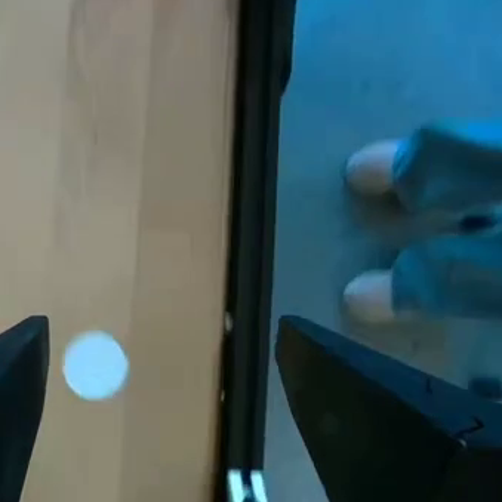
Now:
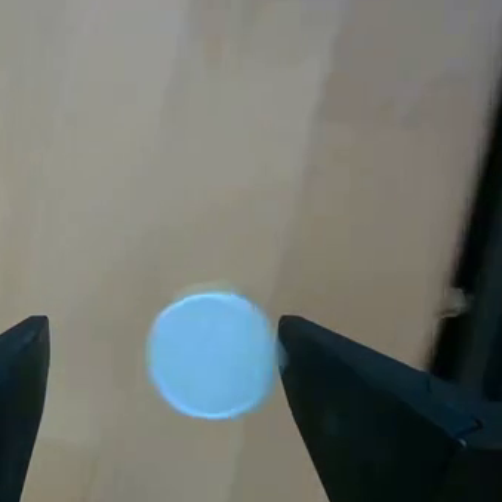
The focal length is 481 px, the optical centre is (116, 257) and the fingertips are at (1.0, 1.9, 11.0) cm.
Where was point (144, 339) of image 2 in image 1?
[59, 364]
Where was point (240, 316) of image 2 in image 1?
[112, 349]
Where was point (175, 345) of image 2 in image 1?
[78, 365]
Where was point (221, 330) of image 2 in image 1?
[102, 357]
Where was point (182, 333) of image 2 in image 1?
[82, 359]
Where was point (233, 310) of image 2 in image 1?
[108, 346]
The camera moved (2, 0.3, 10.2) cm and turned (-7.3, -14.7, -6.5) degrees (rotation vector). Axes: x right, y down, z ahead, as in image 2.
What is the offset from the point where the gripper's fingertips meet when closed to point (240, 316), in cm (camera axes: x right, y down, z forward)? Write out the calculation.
In image 1: (112, 349)
Lens distortion: small, but the parallax is too slight for a reliable depth
Depth by eye ≈ 9.9 cm
Right of the camera = (x - centre x) · depth / focal length = (240 - 116) · 9.9 / 481 = 2.6 cm
Down from the camera = (y - centre y) · depth / focal length = (316 - 257) · 9.9 / 481 = 1.2 cm
From the fingertips = (right, down, depth) - fingertips = (2.6, 1.2, 9.9) - (1.0, 1.9, 11.0) = (1.6, -0.7, -1.1) cm
If I closed now, would that point be between the fingertips? yes
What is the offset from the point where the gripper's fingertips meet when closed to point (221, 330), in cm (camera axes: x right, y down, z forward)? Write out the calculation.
In image 1: (102, 357)
Lens distortion: small
Without the rotation = (102, 357) rotated by (7.3, 14.7, 6.5) degrees = (218, 301)
Disparity in y = 301 - 330 = -29 px
Pixels from centre = 301 - 257 = 44 px
Depth = (focal length · move down - pixels from centre · move ahead) / disparity = (481 · 0.3 - 44 · 10.2) / (-29) = (144.3 - 448.8) / (-29) = -304.5 / (-29) = 10.5 cm
Right of the camera = (x - centre x) · depth / focal length = (221 - 116) · 10.5 / 481 = 2.3 cm
Down from the camera = (y - centre y) · depth / focal length = (330 - 257) · 10.5 / 481 = 1.6 cm
From the fingertips = (right, down, depth) - fingertips = (2.3, 1.6, 10.5) - (1.0, 1.9, 11.0) = (1.3, -0.3, -0.5) cm
If I closed now, would that point be between the fingertips? yes
